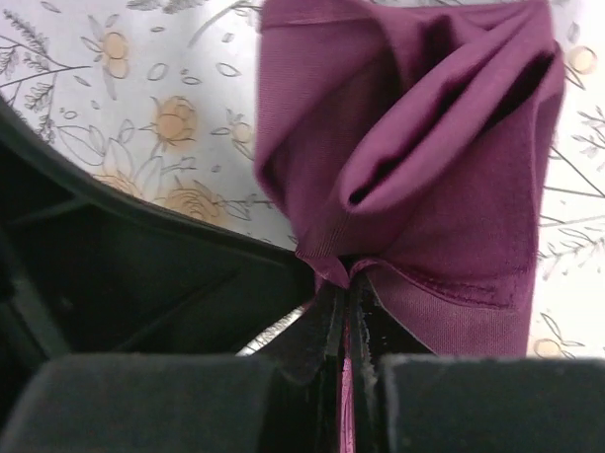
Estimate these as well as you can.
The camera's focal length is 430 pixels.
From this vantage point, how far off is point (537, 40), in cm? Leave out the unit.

11.7

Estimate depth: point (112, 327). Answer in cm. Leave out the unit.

12.2

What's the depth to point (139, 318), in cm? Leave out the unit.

12.5

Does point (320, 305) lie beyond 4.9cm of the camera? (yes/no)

Yes

